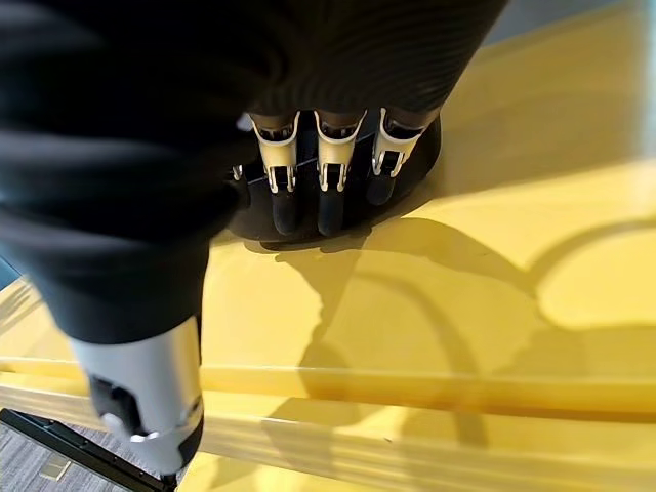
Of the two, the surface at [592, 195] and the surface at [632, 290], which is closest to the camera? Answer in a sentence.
In the comparison between the surface at [592, 195] and the surface at [632, 290], the closer to the camera is the surface at [632, 290].
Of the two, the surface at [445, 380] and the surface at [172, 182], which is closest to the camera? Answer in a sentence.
In the comparison between the surface at [445, 380] and the surface at [172, 182], the closer to the camera is the surface at [172, 182].
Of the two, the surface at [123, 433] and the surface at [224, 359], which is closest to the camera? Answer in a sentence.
In the comparison between the surface at [123, 433] and the surface at [224, 359], the closer to the camera is the surface at [123, 433].
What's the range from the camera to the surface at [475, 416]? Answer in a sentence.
The camera is separated from the surface at [475, 416] by 0.079 m.
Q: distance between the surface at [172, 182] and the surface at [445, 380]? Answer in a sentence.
Between the surface at [172, 182] and the surface at [445, 380], the distance is 0.082 m.
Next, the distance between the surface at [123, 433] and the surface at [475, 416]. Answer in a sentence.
As the crow flies, the surface at [123, 433] to the surface at [475, 416] is 0.081 m.
